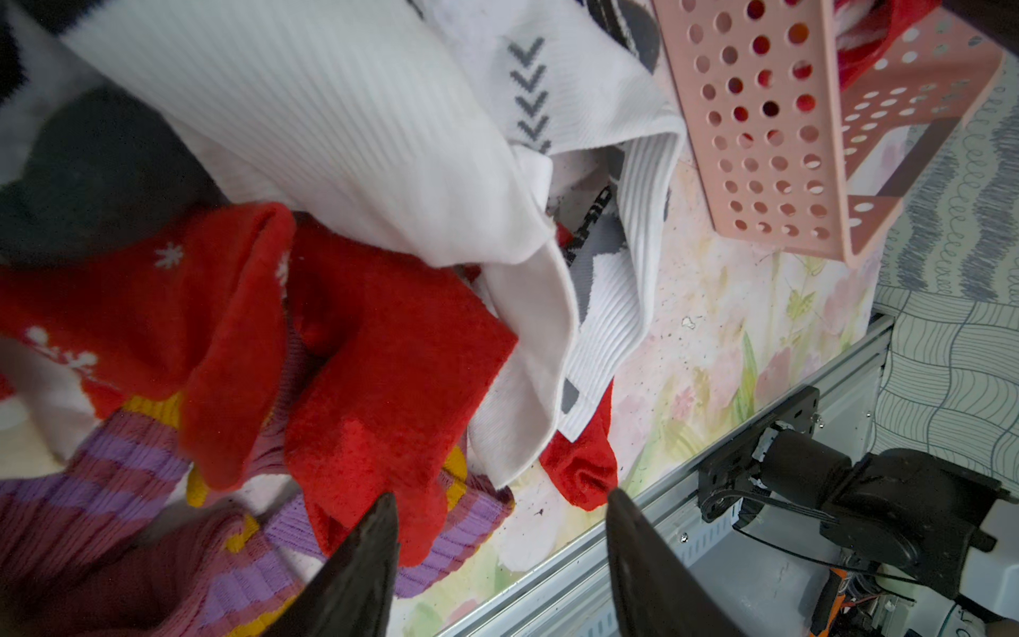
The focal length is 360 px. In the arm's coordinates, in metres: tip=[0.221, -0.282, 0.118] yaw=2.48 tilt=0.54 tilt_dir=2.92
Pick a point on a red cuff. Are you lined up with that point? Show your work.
Red cuff: pixel (385, 385)
Where the gripper would land: (460, 449)
Gap right in the image ≈ -0.020 m
Gap up in the image ≈ 0.021 m
Image right, in the arm's axes = (cos(yaw), sin(yaw)) = (cos(2.48), sin(2.48)) = (-0.789, 0.614)
Image up, in the arm's axes = (-sin(yaw), cos(yaw)) = (-0.614, -0.789)
Move = gap right · image right + gap up · image up = -0.020 · (-0.789, 0.614) + 0.021 · (-0.614, -0.789) = (0.003, -0.029) m
Goal = tip + move = (0.221, -0.282) + (0.003, -0.029) = (0.224, -0.311) m
Length of the move = √(0.003² + (-0.029)²) = 0.029 m
Lined up (within 0.02 m)? 0.029 ≥ 0.02, so no
